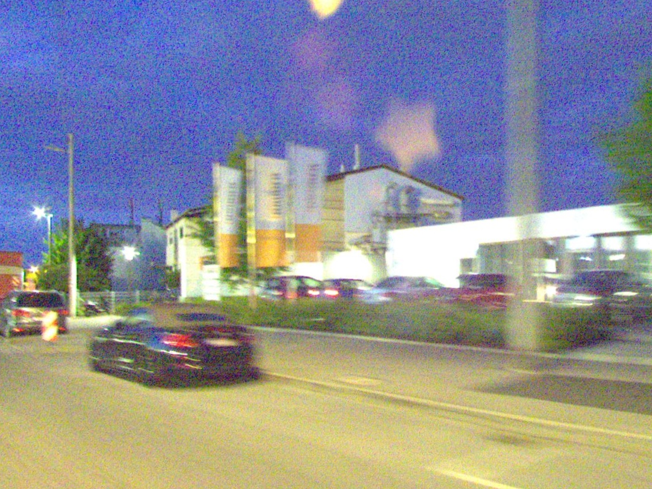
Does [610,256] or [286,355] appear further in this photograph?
[610,256]

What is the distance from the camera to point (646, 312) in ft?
51.1

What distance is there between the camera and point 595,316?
1245cm

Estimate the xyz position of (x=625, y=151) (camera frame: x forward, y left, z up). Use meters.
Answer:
(14.28, -7.57, 2.32)

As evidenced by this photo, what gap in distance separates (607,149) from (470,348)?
6159 mm

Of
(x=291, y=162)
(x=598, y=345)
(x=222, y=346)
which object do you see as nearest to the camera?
(x=222, y=346)

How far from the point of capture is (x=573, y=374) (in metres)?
9.18

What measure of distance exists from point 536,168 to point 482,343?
189 inches

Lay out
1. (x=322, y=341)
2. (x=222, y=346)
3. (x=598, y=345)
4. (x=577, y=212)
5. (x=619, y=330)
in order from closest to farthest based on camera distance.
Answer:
(x=222, y=346) → (x=598, y=345) → (x=619, y=330) → (x=322, y=341) → (x=577, y=212)

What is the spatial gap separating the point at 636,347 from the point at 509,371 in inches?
128

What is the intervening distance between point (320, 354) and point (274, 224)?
10.4 metres

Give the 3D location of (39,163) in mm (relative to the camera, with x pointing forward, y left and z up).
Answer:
(16898, 7342, 2006)

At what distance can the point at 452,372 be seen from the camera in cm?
1011

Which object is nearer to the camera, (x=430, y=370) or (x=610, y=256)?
(x=430, y=370)

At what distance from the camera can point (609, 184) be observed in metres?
14.3

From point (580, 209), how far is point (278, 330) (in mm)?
15229

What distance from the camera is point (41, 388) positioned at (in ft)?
34.9

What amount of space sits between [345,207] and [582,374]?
47598mm

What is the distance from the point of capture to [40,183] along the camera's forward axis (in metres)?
17.2

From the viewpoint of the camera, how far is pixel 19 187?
1684 centimetres

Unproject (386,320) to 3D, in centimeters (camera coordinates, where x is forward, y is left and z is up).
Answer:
(1561, -162, -195)

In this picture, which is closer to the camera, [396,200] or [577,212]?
[577,212]

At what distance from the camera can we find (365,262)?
47.1m
